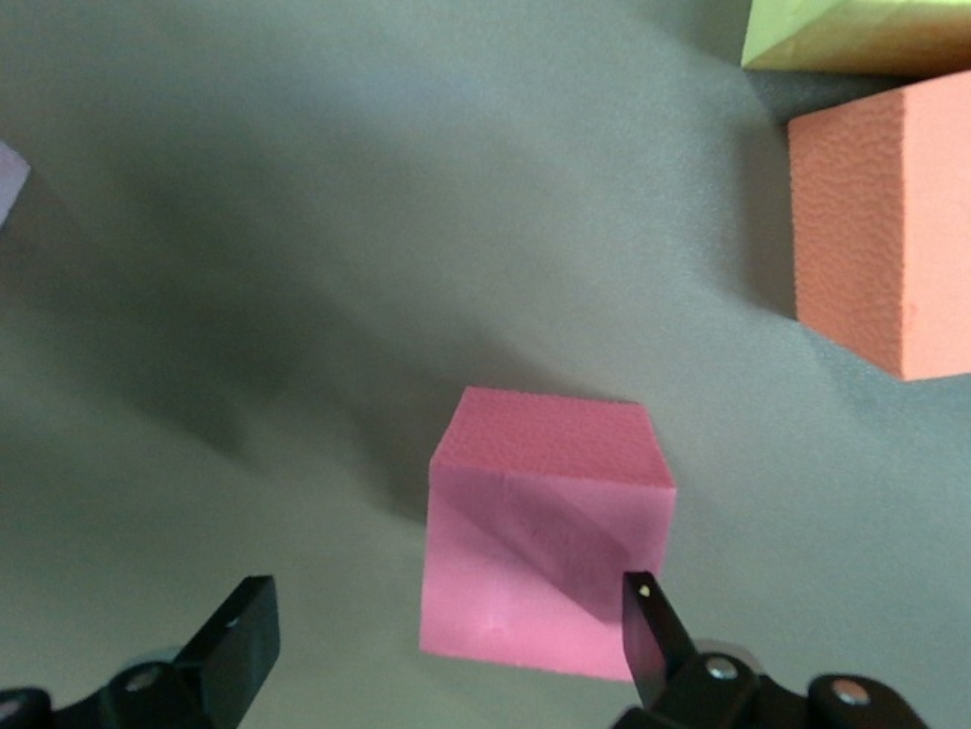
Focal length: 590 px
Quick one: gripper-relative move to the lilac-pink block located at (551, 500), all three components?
Roughly 1.0 inches right, 1.2 inches up and 0.8 inches back.

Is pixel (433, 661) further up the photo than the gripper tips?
No.

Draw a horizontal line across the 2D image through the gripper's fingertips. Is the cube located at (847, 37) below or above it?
The cube located at (847, 37) appears above the gripper's fingertips in the 2D image.

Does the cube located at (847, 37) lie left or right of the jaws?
That's right.

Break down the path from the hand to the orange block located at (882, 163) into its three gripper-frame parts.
Go 3.6 inches right, 4.2 inches up and 1.3 inches back.

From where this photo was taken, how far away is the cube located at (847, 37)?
5.0 inches or so.

